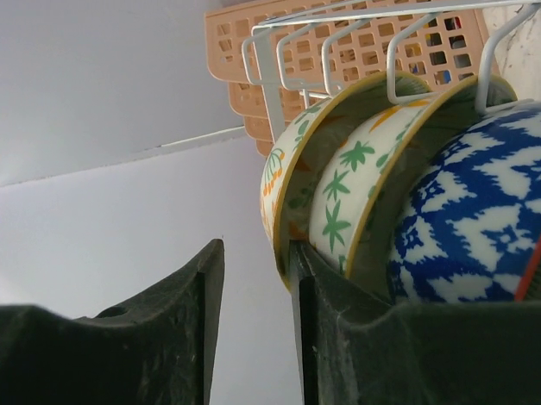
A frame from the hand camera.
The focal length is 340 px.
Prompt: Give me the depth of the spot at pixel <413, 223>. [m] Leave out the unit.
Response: 0.098

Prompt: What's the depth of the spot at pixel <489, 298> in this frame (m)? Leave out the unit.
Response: 0.077

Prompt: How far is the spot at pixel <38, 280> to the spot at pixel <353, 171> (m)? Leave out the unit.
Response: 0.838

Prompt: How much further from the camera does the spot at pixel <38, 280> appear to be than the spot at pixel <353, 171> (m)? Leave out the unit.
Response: 0.620

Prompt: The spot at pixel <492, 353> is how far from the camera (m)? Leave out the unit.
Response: 0.032

